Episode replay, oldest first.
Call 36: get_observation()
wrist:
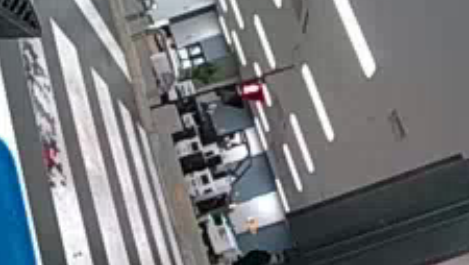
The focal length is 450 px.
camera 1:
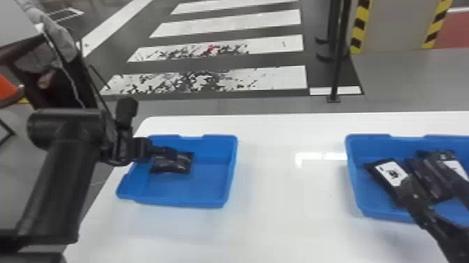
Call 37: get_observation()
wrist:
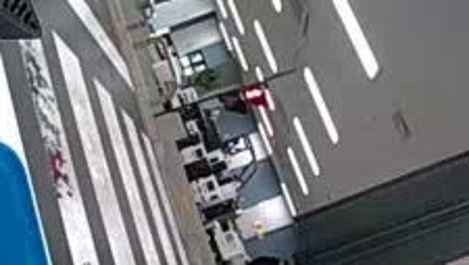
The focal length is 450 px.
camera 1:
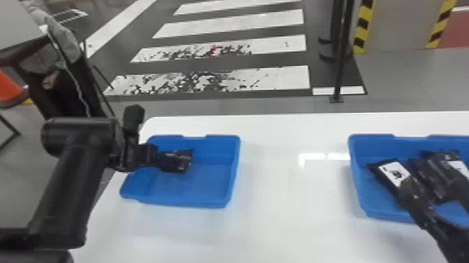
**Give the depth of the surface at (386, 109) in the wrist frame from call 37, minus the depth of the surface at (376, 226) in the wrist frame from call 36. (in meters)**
3.05 m

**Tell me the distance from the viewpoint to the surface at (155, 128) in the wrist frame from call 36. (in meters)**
roughly 7.20 m

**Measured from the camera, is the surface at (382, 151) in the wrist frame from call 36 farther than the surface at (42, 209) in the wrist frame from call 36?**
yes

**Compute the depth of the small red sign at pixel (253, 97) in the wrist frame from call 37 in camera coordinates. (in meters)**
roughly 7.56 m

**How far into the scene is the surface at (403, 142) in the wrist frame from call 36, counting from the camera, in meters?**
roughly 4.42 m

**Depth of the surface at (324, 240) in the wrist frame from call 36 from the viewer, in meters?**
roughly 1.59 m

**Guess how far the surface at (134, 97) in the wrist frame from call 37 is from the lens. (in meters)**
roughly 6.75 m

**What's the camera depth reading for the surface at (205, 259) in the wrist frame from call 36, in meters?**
roughly 7.33 m

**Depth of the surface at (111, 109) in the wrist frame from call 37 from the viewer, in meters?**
roughly 4.82 m

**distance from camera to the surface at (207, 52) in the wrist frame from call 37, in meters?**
roughly 8.71 m

